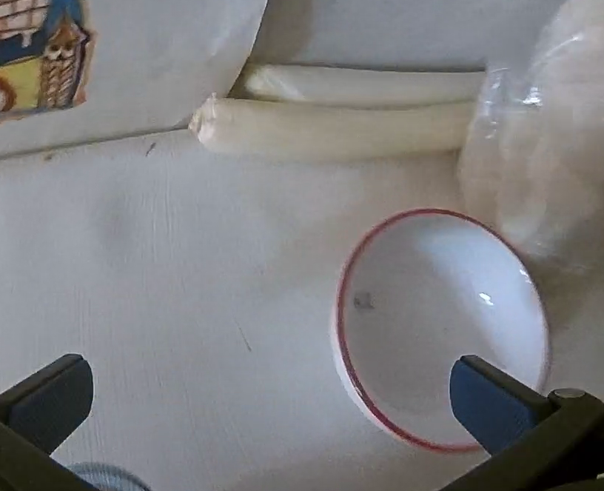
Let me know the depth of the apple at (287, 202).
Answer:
Not in frame
Estimate how far from the lens point (261, 125) is.
Answer:
About 217mm
What's the camera depth reading for point (137, 26)?
Answer:
About 167mm
Can you see the white table? True or false?
Answer:
True
